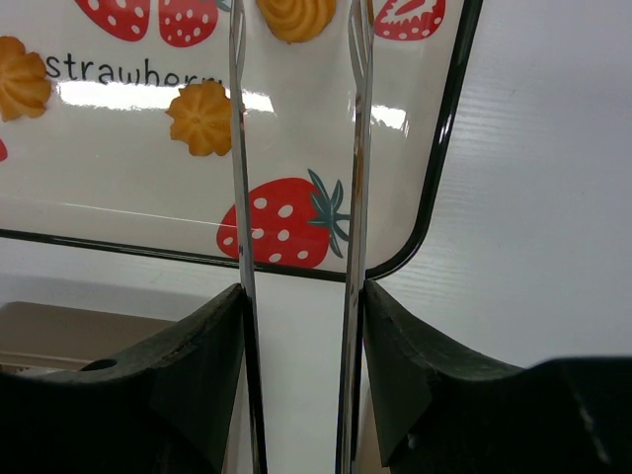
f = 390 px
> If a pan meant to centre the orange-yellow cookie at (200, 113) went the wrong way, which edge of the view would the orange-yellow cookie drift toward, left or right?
left
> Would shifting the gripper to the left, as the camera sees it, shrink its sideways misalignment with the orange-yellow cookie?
yes
